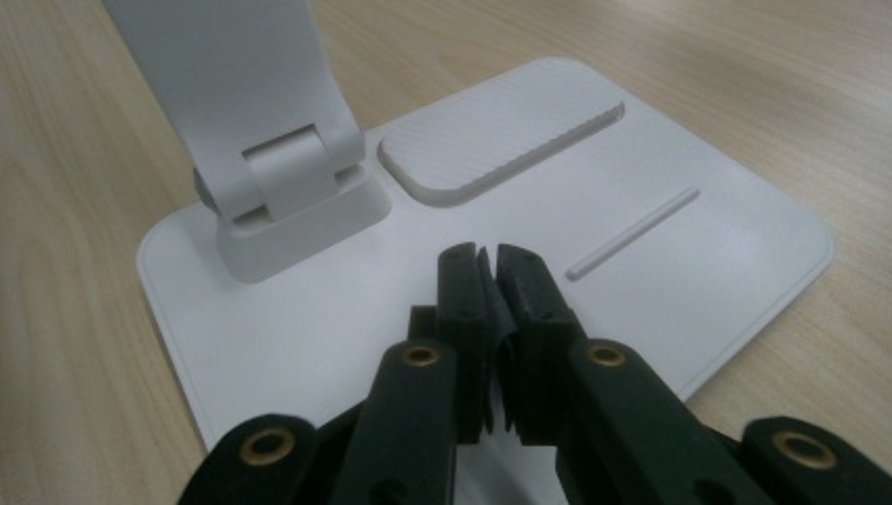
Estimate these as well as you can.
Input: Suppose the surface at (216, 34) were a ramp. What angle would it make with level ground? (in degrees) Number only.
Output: 72
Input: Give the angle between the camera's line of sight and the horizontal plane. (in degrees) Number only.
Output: 51
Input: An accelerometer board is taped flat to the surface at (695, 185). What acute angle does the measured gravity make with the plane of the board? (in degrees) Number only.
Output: 86
